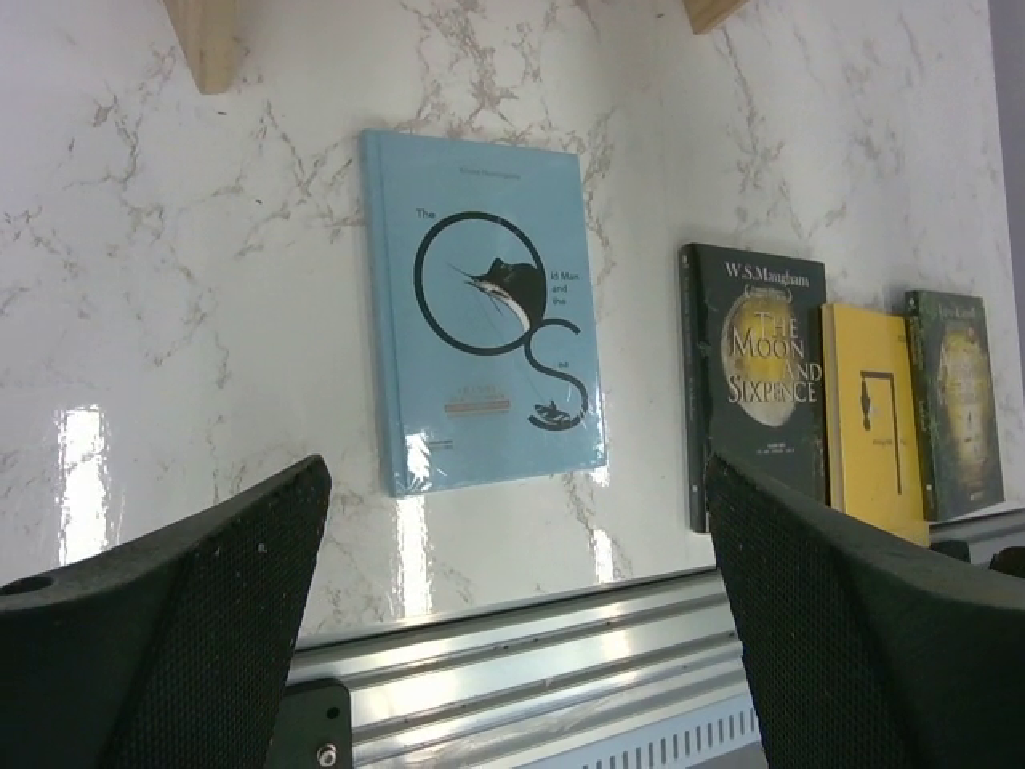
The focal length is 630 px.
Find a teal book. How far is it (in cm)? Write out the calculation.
Position in the image: (478, 233)
Endpoints: (472, 143), (496, 480)
Apparent size = √((496 − 472)² + (480 − 143)²) = 338 px
Real size ≈ 21.3 cm
Depth = focal length × real size ÷ apparent size = 630 × 21.3 ÷ 338 = 39.7 cm
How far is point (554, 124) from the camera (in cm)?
44.2
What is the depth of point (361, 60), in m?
0.38
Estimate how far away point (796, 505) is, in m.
0.11
